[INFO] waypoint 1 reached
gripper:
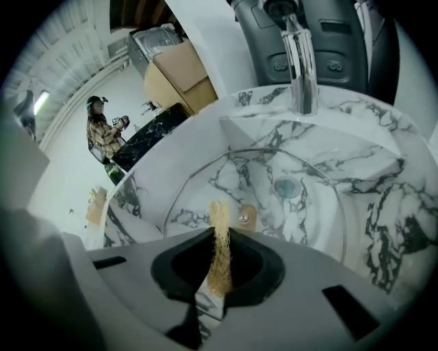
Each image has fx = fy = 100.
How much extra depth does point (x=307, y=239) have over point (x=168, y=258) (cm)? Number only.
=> 7.7
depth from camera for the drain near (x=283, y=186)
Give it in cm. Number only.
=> 20.7
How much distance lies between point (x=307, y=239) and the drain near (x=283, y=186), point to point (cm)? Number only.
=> 11.6
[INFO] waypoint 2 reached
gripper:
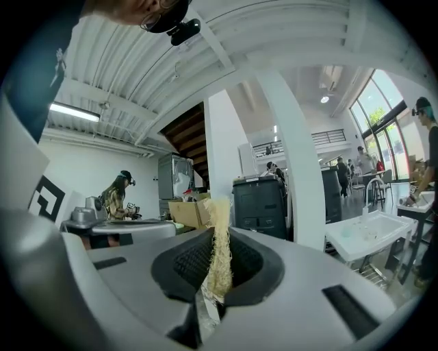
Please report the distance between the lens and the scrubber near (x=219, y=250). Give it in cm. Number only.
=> 9.3
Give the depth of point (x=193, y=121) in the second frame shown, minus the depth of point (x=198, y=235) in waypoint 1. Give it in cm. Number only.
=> 186.1
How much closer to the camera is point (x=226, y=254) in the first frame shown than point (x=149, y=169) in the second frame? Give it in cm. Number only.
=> 301.9
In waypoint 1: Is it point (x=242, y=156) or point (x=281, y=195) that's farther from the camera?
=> point (x=242, y=156)
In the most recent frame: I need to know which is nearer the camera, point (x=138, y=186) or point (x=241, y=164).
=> point (x=241, y=164)
